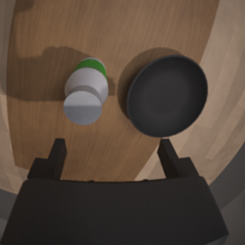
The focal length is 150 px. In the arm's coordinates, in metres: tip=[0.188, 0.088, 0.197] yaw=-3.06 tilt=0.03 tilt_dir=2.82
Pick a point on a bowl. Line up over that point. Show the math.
Bowl: pixel (167, 96)
Going straight down, the gripper lands at: (108, 101)
Error right in the image: about 0.096 m
Error up in the image: about 0.012 m
Image right, in the arm's axes = (cos(yaw), sin(yaw)) = (cos(-3.06), sin(-3.06)) = (-0.997, -0.082)
Image up, in the arm's axes = (-sin(yaw), cos(yaw)) = (0.082, -0.997)
Move = error right * image right + error up * image up = 0.096 * (-0.997, -0.082) + 0.012 * (0.082, -0.997) = (-0.095, -0.020) m
New position = tip + move = (0.188, 0.088) + (-0.095, -0.020) = (0.093, 0.068) m
Distance to move = sqrt((-0.095)^2 + (-0.020)^2) = 0.097 m
Lined up to begin with (within 0.02 m)? 0.097 >= 0.02, so no
